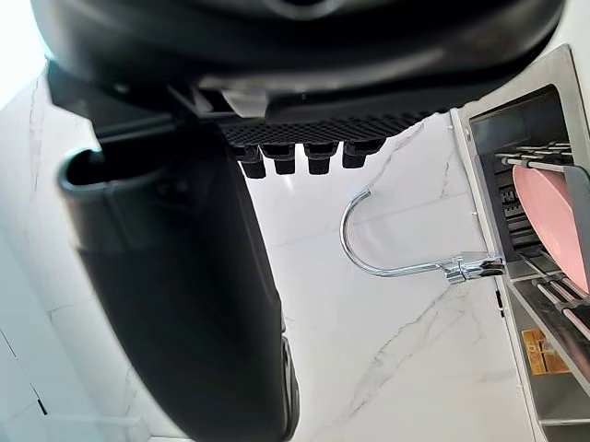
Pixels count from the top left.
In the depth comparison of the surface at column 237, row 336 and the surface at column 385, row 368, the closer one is the surface at column 237, row 336.
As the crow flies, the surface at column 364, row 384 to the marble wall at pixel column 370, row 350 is 0.117 m.
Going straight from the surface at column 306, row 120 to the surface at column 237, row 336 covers 0.052 m.
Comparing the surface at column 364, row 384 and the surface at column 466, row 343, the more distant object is the surface at column 364, row 384.
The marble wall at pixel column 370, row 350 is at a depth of 0.783 m.
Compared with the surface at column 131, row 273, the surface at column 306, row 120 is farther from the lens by 0.020 m.
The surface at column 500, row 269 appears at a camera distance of 0.549 m.
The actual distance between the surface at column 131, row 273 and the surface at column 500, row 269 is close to 0.660 m.
